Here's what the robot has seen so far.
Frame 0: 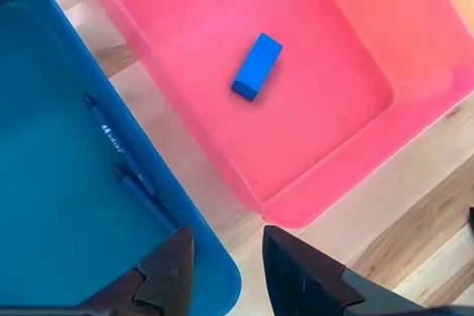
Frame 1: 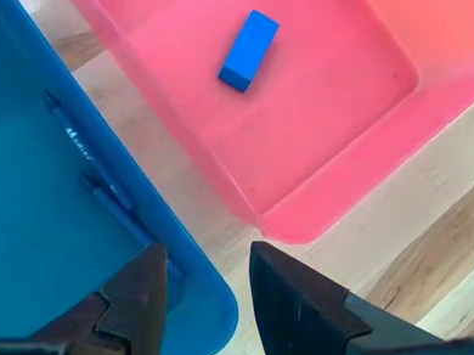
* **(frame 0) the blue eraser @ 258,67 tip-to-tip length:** 2.0in.
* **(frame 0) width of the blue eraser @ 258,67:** 0.8in.
